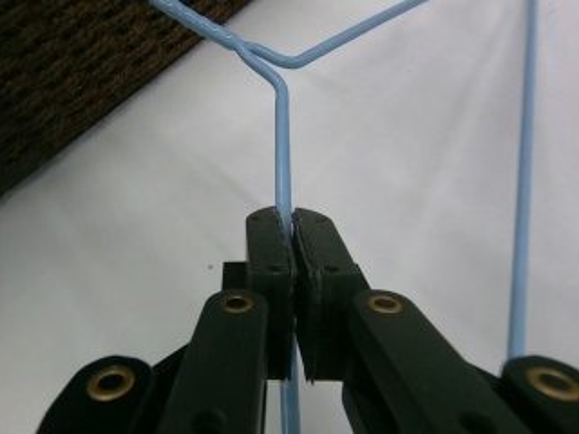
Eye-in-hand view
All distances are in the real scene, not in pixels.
The distance separating the spot at <310, 387> and the spot at <205, 113> is roughly 174 millimeters.
In this photo, of the spot at <310, 387> and the spot at <382, 185>, the more distant one is the spot at <382, 185>.
The picture puts the spot at <337, 201> at a depth of 204 millimeters.
